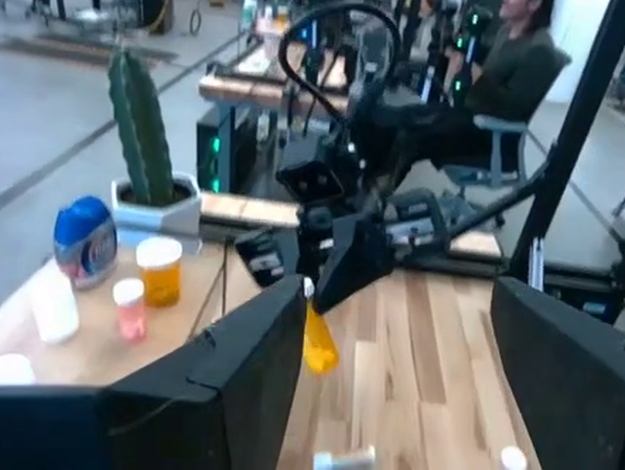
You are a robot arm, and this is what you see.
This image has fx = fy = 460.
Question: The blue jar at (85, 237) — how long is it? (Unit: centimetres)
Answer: 10.1 centimetres

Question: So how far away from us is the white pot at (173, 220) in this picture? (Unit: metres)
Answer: 0.698 metres

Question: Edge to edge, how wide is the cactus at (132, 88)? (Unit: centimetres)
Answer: 6.2 centimetres

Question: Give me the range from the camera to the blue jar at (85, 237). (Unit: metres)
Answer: 0.484 metres

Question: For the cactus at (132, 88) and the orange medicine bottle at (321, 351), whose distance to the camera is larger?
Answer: the cactus

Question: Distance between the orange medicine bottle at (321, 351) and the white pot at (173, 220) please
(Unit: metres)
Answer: 0.458 metres

